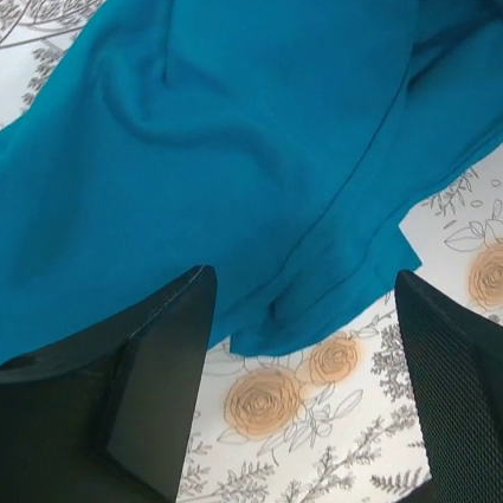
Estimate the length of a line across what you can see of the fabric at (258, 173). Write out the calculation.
Physical span ~ 16.4 cm
Edges: (97, 12), (378, 294)
Span in the image = sqrt((378 - 97)**2 + (294 - 12)**2) = 398 px
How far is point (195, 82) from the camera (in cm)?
16.4
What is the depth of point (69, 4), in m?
0.16
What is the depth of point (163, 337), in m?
0.10
